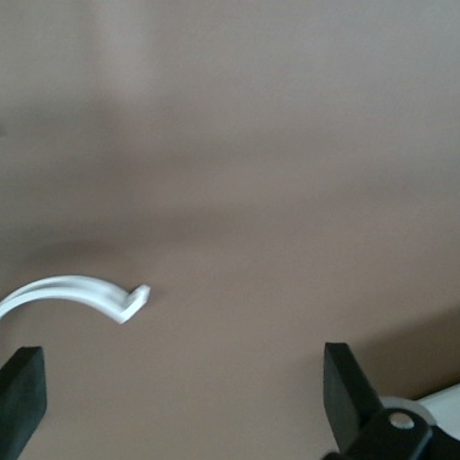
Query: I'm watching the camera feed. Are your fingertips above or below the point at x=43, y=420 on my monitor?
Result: Above.
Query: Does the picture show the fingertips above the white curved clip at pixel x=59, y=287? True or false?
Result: False.
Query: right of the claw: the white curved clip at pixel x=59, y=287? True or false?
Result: False.
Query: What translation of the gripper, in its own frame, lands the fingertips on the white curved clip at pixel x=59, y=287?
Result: 12.7 cm left, then 5.7 cm down, then 24.1 cm forward.
